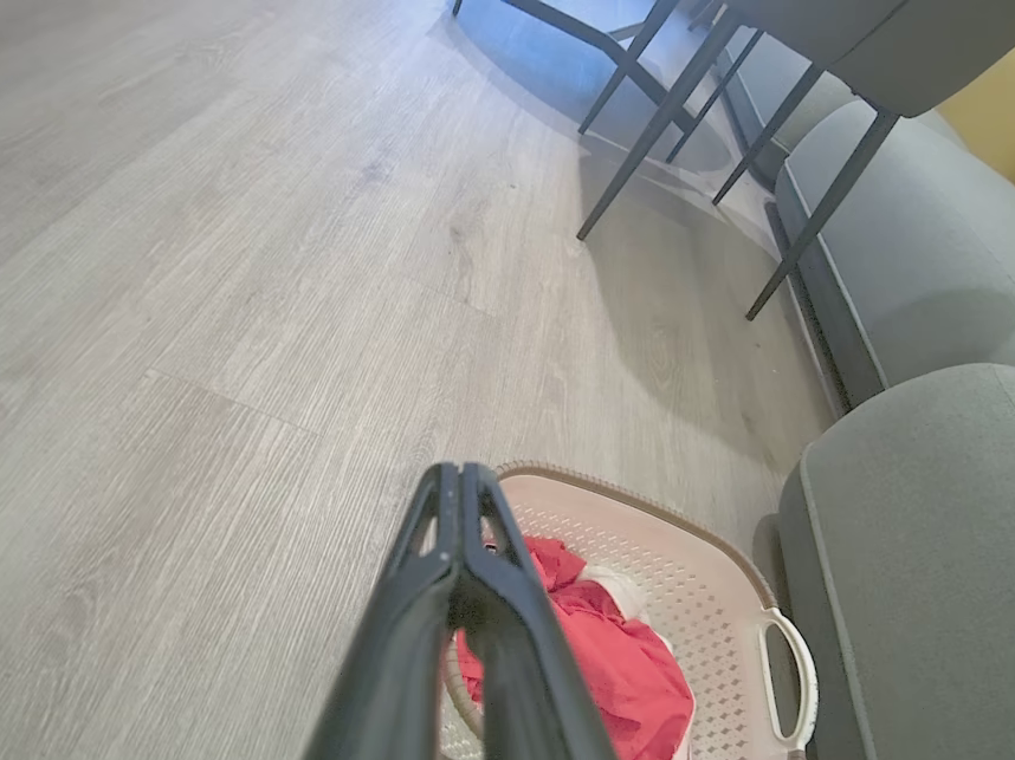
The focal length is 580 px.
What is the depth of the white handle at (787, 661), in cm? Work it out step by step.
Real size ≈ 10.2 cm
Opposite edges: (780, 612), (800, 748)
Size in pixels = √((800 − 780)² + (748 − 612)²) = 137 px
Depth = focal length × real size ÷ size in pixels = 580 × 10.2 ÷ 137 = 43.2 cm
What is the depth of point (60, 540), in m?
0.451
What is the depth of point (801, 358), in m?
1.096
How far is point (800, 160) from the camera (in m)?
1.467
